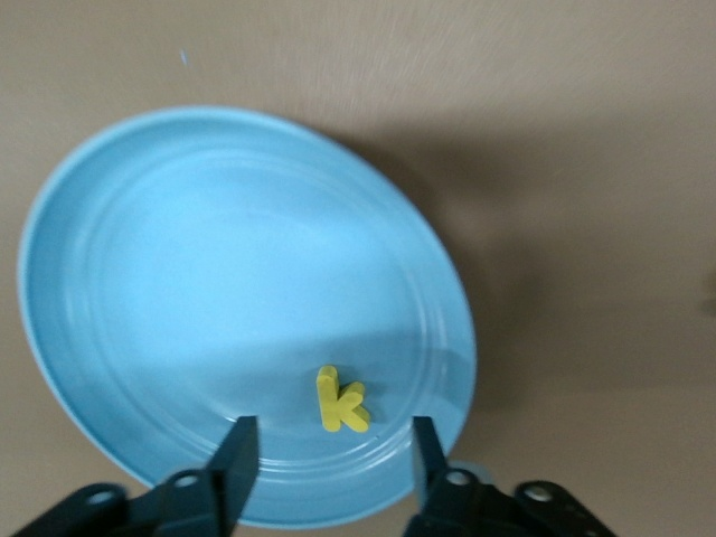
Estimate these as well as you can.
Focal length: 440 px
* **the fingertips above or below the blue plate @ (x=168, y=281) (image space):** below
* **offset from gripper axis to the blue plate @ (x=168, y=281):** left: 76 millimetres, up: 56 millimetres
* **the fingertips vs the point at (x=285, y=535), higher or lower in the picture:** higher
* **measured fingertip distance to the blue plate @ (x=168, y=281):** 100 millimetres
